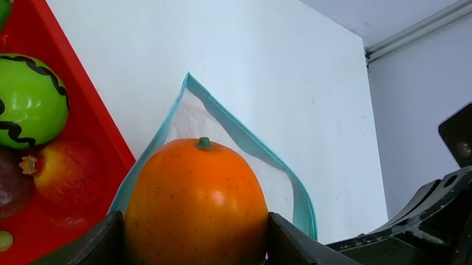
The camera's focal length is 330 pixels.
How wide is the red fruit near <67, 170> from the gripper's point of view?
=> I'd estimate 6 centimeters.
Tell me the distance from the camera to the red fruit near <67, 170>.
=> About 29 centimeters.
